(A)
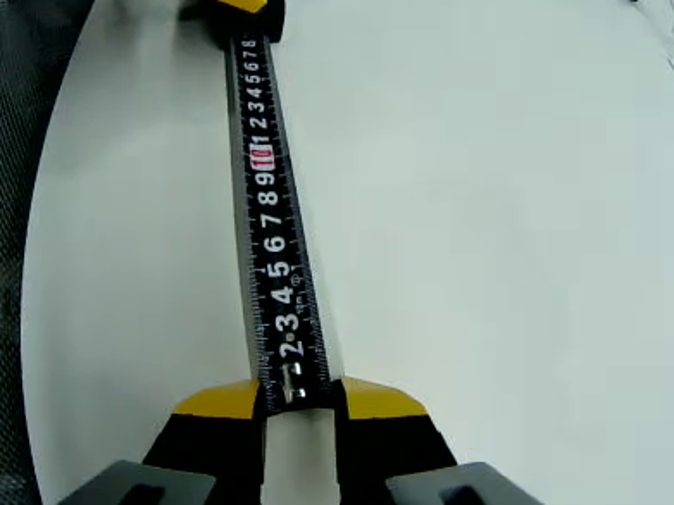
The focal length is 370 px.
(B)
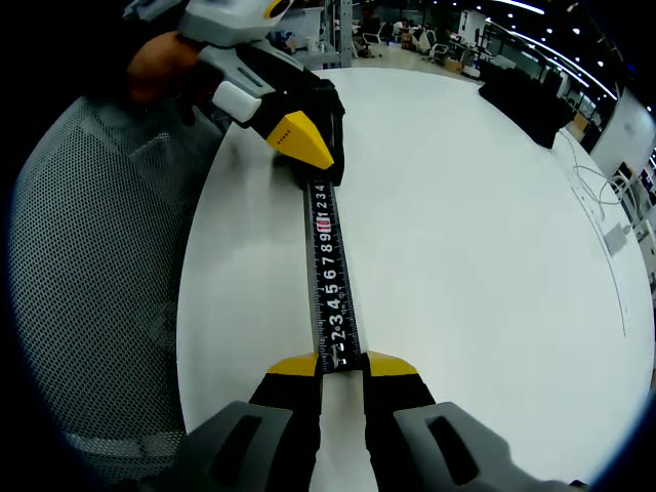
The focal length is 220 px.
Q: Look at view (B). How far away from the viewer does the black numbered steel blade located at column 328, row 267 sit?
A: 13.8 cm
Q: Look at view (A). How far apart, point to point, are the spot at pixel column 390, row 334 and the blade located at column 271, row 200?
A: 7.0 cm
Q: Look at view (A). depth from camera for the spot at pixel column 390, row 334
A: 14.0 cm
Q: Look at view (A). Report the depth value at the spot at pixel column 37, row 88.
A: 16.5 cm
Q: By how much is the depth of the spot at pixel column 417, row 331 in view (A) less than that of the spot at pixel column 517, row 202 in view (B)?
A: 3.9 cm
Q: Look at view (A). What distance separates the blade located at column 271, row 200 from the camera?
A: 13.8 cm
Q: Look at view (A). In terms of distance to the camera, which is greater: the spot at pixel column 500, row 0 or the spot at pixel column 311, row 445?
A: The spot at pixel column 500, row 0
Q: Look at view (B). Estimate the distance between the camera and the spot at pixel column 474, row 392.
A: 10.5 cm
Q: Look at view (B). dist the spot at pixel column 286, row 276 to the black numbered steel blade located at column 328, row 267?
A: 3.4 cm
